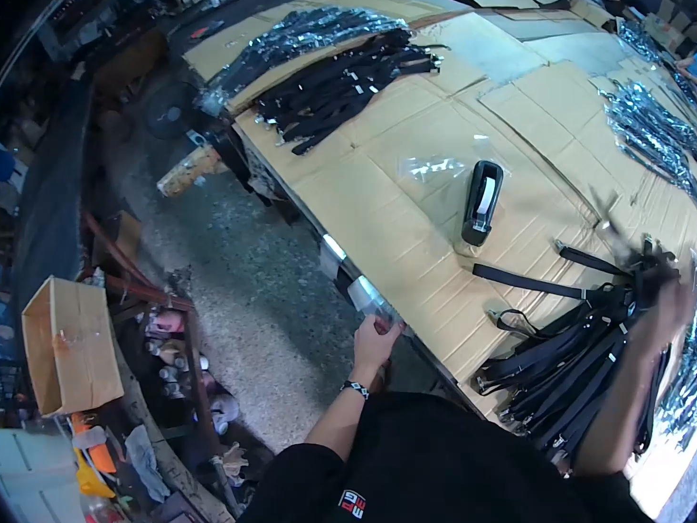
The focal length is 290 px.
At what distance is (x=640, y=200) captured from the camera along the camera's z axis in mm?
587

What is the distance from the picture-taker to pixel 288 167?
0.746 meters

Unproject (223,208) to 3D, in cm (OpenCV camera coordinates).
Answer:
(-76.3, -32.0, 164.1)

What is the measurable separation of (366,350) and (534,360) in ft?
1.185

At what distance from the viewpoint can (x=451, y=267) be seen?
1.995 ft

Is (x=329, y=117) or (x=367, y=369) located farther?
(x=329, y=117)

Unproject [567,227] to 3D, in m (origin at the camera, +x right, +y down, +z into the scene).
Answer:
(0.571, -0.099, 0.609)

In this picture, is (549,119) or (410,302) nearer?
(410,302)

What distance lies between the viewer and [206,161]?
930mm

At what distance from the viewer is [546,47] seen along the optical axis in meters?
0.831

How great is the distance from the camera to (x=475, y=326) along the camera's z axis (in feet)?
1.811

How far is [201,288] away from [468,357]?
149.5 cm

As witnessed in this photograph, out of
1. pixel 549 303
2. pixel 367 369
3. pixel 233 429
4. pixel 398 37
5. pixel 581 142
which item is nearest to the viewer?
pixel 367 369

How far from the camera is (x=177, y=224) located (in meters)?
1.674

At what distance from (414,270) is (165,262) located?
5.423ft

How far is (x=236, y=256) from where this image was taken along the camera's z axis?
156.2cm

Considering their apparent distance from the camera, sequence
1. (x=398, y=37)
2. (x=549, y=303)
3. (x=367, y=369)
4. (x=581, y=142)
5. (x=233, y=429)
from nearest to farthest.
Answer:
(x=367, y=369) → (x=549, y=303) → (x=581, y=142) → (x=398, y=37) → (x=233, y=429)

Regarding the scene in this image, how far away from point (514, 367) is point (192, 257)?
172.2 centimetres

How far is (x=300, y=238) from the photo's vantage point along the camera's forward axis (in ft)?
5.182

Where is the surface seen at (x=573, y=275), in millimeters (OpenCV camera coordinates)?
(555, 30, 567)

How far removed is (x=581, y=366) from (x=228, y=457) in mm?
1119

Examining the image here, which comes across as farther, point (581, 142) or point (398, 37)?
point (398, 37)

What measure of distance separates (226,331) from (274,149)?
1052 mm
